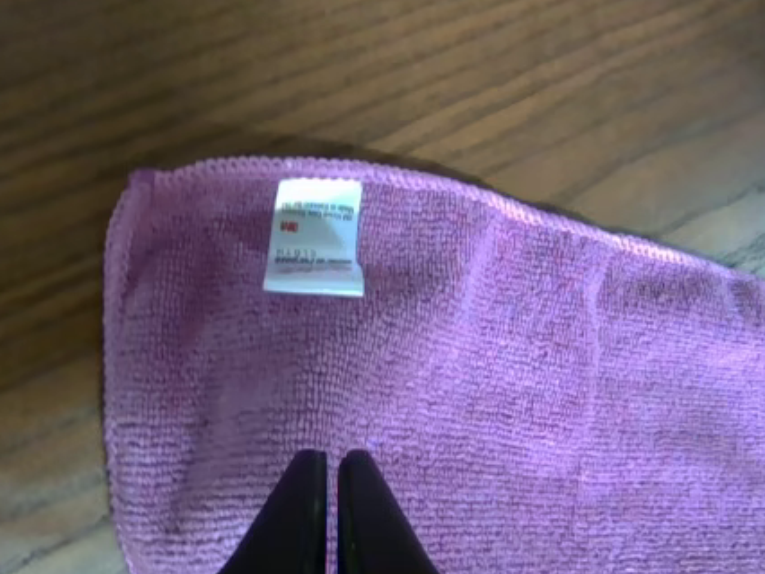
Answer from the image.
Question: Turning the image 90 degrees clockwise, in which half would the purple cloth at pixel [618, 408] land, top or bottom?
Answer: bottom

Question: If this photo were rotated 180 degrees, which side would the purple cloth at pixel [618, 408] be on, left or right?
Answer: left

